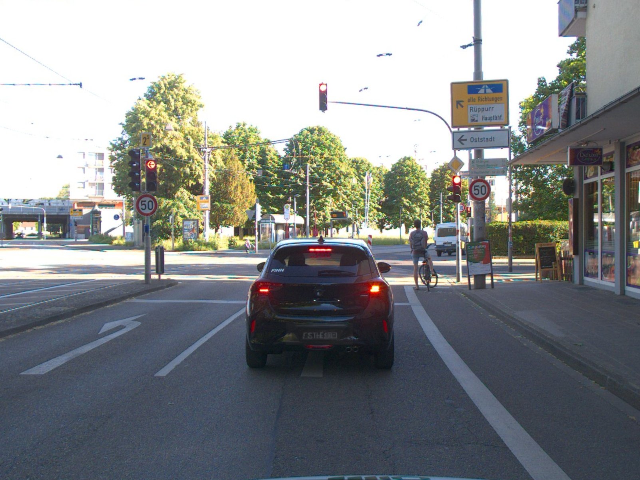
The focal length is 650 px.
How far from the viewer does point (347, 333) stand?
22.5ft

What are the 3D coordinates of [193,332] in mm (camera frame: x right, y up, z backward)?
(-1921, -1348, -9947)

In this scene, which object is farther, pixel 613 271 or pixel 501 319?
pixel 613 271

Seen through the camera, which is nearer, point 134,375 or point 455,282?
point 134,375

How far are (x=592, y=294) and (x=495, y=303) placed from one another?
7.59 feet

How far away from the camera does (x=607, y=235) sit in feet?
49.6

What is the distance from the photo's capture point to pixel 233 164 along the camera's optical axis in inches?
2548

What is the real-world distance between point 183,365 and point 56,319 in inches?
171

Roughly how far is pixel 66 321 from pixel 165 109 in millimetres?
50106

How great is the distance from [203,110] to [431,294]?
1961 inches

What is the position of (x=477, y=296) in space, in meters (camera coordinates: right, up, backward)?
(3.62, -1.23, -14.68)

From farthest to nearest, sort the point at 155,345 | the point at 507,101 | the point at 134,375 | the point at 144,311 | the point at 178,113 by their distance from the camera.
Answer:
the point at 178,113 → the point at 507,101 → the point at 144,311 → the point at 155,345 → the point at 134,375

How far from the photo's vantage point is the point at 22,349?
8559 mm

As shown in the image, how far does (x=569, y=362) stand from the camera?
7.73m

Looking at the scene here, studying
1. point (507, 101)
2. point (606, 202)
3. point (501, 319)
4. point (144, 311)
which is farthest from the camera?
point (507, 101)

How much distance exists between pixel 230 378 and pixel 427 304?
7.62m

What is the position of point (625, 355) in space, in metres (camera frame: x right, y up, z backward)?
(3.54, -1.27, -7.34)

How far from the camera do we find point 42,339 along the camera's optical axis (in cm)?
934

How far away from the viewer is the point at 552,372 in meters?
7.15

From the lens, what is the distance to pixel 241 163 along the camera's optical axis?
73165 mm

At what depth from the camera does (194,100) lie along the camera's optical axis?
59324 millimetres

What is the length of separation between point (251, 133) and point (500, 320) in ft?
222
